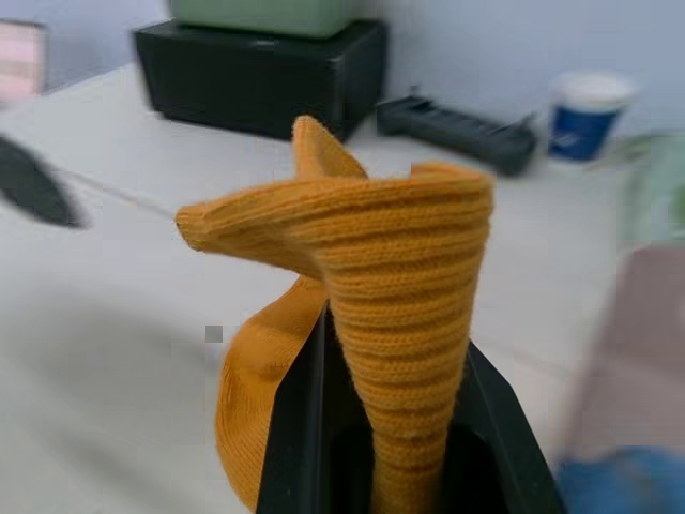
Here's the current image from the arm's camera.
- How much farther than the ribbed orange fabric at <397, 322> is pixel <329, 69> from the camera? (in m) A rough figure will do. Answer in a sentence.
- The depth gap between the ribbed orange fabric at <397, 322> and the farther pixel <329, 69> is 0.43 meters.
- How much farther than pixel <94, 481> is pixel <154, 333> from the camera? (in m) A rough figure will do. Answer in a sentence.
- The depth gap between pixel <94, 481> and the farther pixel <154, 333> is 0.08 meters.
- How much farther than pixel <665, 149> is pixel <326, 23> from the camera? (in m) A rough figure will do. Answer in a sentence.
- The depth gap between pixel <665, 149> and the farther pixel <326, 23> is 0.09 meters.
